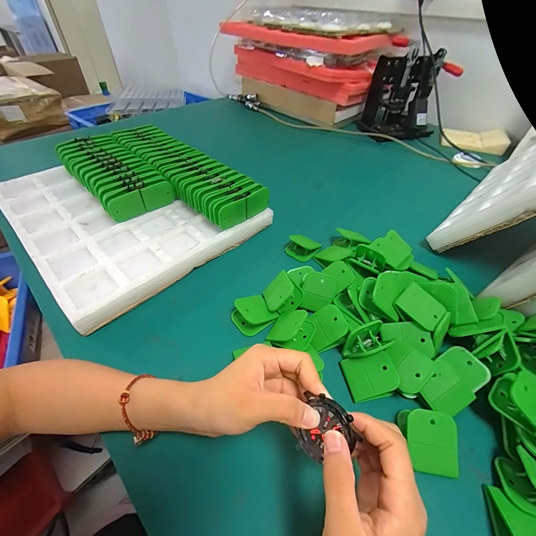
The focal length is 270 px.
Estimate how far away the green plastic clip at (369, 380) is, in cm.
30.6
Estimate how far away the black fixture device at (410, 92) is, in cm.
80.7
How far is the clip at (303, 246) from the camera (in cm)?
46.4
